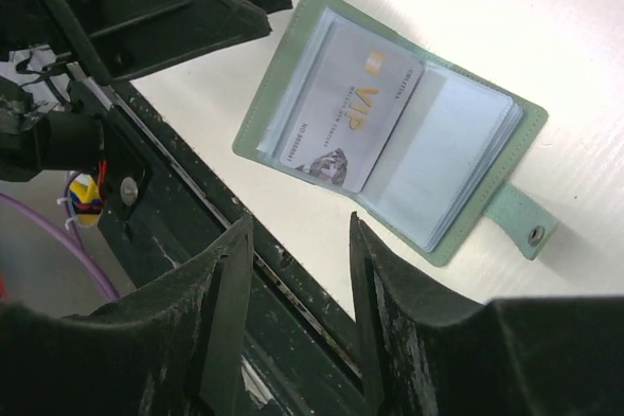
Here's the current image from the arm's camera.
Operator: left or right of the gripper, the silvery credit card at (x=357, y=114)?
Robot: right
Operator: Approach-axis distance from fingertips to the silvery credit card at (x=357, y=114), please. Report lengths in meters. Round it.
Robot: 0.11
